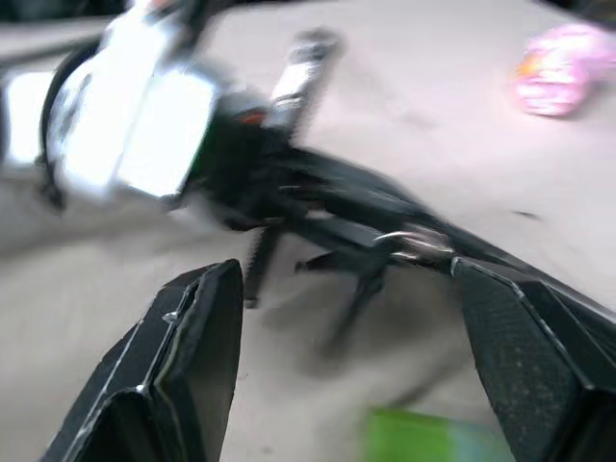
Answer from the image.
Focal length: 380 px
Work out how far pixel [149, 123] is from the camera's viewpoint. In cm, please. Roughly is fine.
Maybe 11cm.
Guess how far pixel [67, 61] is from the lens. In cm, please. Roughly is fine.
Close to 13cm.
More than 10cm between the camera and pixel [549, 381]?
No.
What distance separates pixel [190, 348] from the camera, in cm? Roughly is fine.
I'd estimate 6cm.
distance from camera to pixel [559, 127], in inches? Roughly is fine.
Roughly 13in from the viewpoint.
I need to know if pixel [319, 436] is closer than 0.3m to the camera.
Yes.
